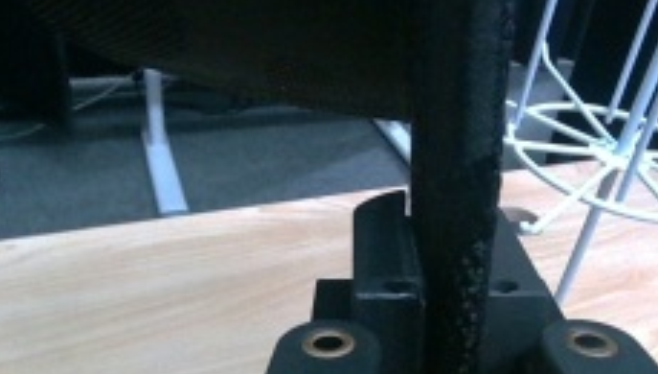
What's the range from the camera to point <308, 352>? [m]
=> 0.072 metres
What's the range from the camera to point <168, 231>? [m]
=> 0.526 metres
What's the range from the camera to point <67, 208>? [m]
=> 1.529 metres
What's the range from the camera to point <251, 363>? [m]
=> 0.411 metres
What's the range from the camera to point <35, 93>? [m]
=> 1.600 metres
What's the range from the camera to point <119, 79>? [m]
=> 2.090 metres
